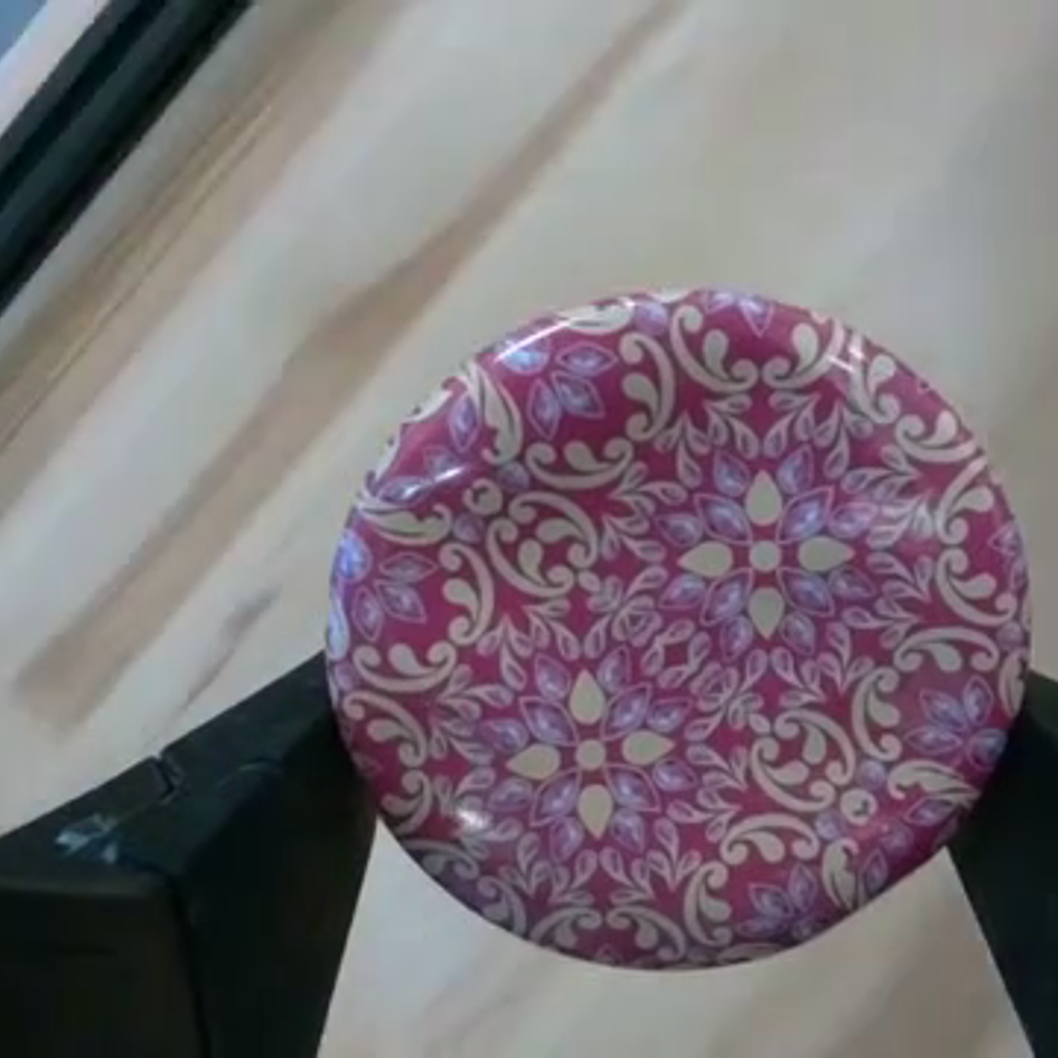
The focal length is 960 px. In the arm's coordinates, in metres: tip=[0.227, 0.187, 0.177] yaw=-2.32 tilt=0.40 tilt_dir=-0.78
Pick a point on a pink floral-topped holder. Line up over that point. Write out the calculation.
Pink floral-topped holder: at (677, 615)
Going straight down, the gripper lands at: (659, 704)
Offset right in the picture ≈ -0.002 m
Offset up in the picture ≈ 0.012 m
Picture right, in the arm's axes = (cos(yaw), sin(yaw)) = (cos(-2.32), sin(-2.32)) = (-0.681, -0.732)
Picture up, in the arm's axes = (-sin(yaw), cos(yaw)) = (0.732, -0.681)
Move = offset right · picture right + offset up · picture up = -0.002 · (-0.681, -0.732) + 0.012 · (0.732, -0.681) = (0.010, -0.007) m
Target = tip + move = (0.227, 0.187) + (0.010, -0.007) = (0.237, 0.180) m
Length of the move = √(0.010² + (-0.007)²) = 0.012 m
Lined up to begin with (within 0.02 m)? 0.012 < 0.02, so yes
